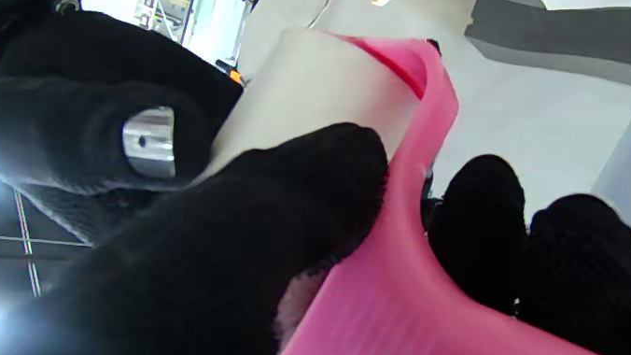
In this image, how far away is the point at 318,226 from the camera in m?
0.09

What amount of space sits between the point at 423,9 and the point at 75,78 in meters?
0.71

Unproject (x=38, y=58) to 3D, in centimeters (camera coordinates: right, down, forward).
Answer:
(-8.9, -3.9, 19.0)

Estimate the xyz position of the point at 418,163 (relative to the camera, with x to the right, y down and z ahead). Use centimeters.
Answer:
(2.5, -0.3, 11.9)

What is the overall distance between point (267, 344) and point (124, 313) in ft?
0.06

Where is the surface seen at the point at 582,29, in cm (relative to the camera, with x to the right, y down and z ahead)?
(33.1, -18.4, 59.7)

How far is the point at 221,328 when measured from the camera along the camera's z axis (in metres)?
0.07

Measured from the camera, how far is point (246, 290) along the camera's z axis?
0.07m

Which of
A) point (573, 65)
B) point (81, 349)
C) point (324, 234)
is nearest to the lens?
point (81, 349)

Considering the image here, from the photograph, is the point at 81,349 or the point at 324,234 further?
the point at 324,234

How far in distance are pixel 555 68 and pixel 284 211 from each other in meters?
0.63

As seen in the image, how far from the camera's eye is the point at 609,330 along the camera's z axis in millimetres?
91

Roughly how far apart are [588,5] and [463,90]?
0.683 ft

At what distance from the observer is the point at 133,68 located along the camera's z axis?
0.657 ft

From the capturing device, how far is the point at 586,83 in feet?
1.85

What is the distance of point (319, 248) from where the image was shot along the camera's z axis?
0.292 feet

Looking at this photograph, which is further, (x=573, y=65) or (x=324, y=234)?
(x=573, y=65)

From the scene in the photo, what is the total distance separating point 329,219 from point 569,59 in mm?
616

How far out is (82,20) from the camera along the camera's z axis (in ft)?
0.68

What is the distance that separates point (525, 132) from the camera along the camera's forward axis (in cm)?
62.7

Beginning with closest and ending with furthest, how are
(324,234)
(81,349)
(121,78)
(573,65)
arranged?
1. (81,349)
2. (324,234)
3. (121,78)
4. (573,65)
